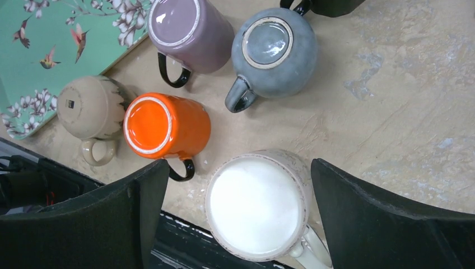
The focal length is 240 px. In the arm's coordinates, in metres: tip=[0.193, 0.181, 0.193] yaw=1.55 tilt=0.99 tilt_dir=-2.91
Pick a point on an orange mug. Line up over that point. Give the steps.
Orange mug: pixel (167, 123)
Where the gripper would land: (269, 158)
Gap right in the image ~ -0.128 m
Gap up in the image ~ 0.039 m
Image right, in the arm's axes = (cos(yaw), sin(yaw)) = (cos(1.55), sin(1.55)) = (0.021, 1.000)
Image up, in the arm's axes = (-sin(yaw), cos(yaw)) = (-1.000, 0.021)
Move = gap right * image right + gap up * image up = -0.128 * (0.021, 1.000) + 0.039 * (-1.000, 0.021) = (-0.042, -0.127) m
Goal = tip + move = (0.193, 0.181) + (-0.042, -0.127) = (0.151, 0.054) m
Length of the move = sqrt((-0.042)**2 + (-0.127)**2) = 0.134 m
Lined up before moving (within 0.02 m)? 0.134 >= 0.02, so no
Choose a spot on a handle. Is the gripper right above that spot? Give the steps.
Handle: pixel (236, 96)
Where the gripper would land: (269, 158)
Gap right in the image ~ -0.048 m
Gap up in the image ~ 0.069 m
Image right, in the arm's axes = (cos(yaw), sin(yaw)) = (cos(1.55), sin(1.55)) = (0.021, 1.000)
Image up, in the arm's axes = (-sin(yaw), cos(yaw)) = (-1.000, 0.021)
Move = gap right * image right + gap up * image up = -0.048 * (0.021, 1.000) + 0.069 * (-1.000, 0.021) = (-0.070, -0.047) m
Goal = tip + move = (0.193, 0.181) + (-0.070, -0.047) = (0.123, 0.134) m
Length of the move = sqrt((-0.070)**2 + (-0.047)**2) = 0.084 m
Lined up (within 0.02 m)? 0.084 >= 0.02, so no
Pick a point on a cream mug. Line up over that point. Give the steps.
Cream mug: pixel (94, 99)
Where the gripper would land: (269, 158)
Gap right in the image ~ -0.248 m
Gap up in the image ~ 0.076 m
Image right, in the arm's axes = (cos(yaw), sin(yaw)) = (cos(1.55), sin(1.55)) = (0.021, 1.000)
Image up, in the arm's axes = (-sin(yaw), cos(yaw)) = (-1.000, 0.021)
Move = gap right * image right + gap up * image up = -0.248 * (0.021, 1.000) + 0.076 * (-1.000, 0.021) = (-0.081, -0.246) m
Goal = tip + move = (0.193, 0.181) + (-0.081, -0.246) = (0.112, -0.065) m
Length of the move = sqrt((-0.081)**2 + (-0.246)**2) = 0.259 m
Lined up before moving (within 0.02 m)? 0.259 >= 0.02, so no
